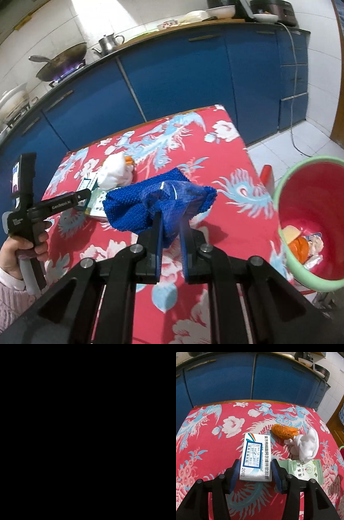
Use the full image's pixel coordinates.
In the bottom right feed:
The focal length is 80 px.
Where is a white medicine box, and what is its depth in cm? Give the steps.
Location: (256, 458)
Endpoints: (241, 456), (271, 458)
Size in pixels = √((271 − 241)² + (458 − 456)²) = 30 px
Real size ≈ 4.6 cm
Depth = focal length × real size ÷ size in pixels = 80 × 4.6 ÷ 30 = 12.3 cm
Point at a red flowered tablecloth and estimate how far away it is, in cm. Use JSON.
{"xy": [206, 442], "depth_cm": 15.6}
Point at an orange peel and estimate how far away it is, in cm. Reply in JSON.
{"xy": [283, 432], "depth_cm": 14.7}
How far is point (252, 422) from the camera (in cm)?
20.1
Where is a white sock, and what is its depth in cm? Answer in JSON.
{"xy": [307, 446], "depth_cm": 10.1}
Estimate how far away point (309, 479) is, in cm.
10.3
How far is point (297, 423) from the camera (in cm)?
21.8
